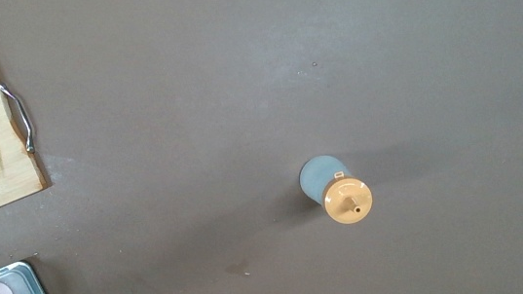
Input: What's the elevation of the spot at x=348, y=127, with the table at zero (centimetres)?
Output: Approximately 0.0 centimetres.
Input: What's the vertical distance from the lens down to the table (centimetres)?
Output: Approximately 58.8 centimetres.
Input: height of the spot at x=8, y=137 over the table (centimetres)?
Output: Approximately 1.7 centimetres.
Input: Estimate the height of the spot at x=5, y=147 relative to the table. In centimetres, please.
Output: Approximately 1.7 centimetres.
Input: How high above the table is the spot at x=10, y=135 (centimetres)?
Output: Approximately 1.7 centimetres.
